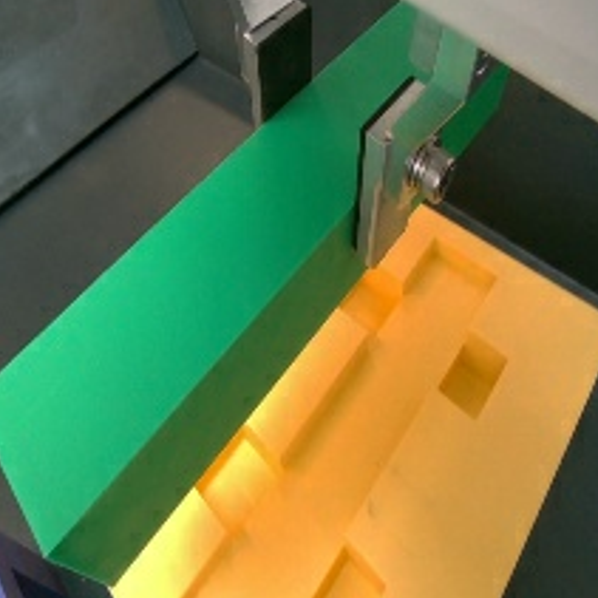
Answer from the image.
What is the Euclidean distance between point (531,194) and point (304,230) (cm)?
approximately 22.3 cm

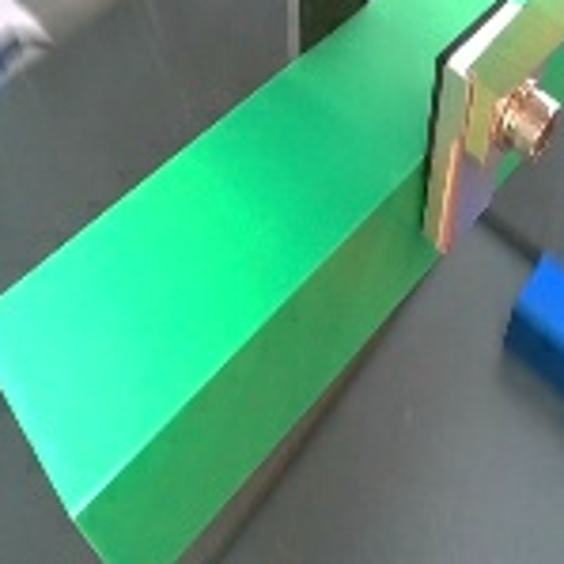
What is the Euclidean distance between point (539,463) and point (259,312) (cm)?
approximately 27.5 cm

